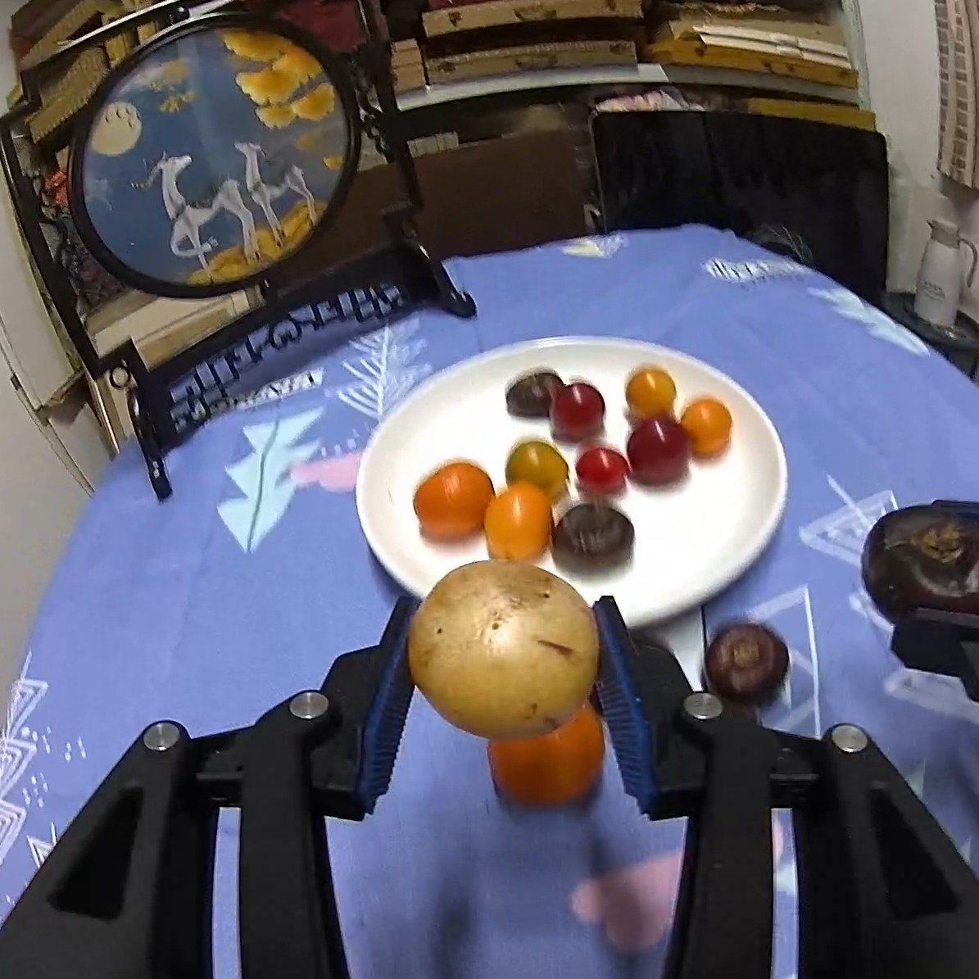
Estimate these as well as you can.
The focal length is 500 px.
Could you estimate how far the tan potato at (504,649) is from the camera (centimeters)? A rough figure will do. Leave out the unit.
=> 9
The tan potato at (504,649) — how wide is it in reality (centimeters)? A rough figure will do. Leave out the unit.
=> 4
